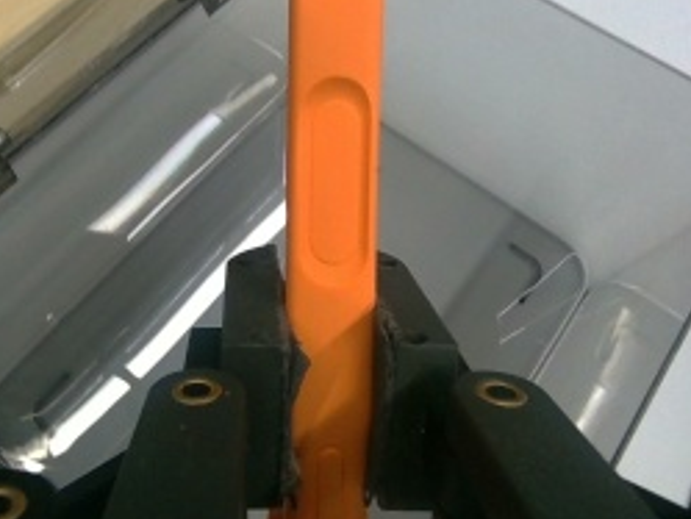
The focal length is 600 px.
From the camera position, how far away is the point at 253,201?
0.27 m

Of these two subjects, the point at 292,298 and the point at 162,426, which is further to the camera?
the point at 292,298

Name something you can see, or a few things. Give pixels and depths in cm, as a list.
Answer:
- orange slab (337,134): 8.4 cm

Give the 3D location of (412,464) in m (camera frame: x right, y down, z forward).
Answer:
(0.009, 0.028, 0.084)

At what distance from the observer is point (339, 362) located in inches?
3.42

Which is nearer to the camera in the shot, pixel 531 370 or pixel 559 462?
pixel 559 462

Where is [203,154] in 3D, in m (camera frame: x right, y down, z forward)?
(-0.067, -0.050, 0.278)

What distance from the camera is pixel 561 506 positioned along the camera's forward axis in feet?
0.19

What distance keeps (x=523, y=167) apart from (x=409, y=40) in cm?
7.7

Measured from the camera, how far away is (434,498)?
0.08 metres

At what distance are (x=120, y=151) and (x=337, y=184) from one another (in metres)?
0.22

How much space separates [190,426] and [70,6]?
33.2cm

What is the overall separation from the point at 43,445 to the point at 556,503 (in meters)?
0.21

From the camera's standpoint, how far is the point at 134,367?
0.23 meters

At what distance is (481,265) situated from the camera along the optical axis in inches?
10.96

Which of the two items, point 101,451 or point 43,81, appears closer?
point 101,451

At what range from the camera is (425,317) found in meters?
0.09

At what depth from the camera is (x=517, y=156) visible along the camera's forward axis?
0.914 ft
